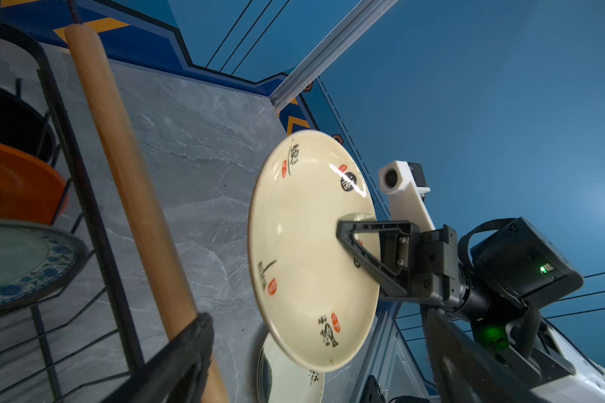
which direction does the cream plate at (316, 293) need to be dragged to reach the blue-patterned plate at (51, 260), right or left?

left

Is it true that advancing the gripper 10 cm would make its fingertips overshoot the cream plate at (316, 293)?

Yes

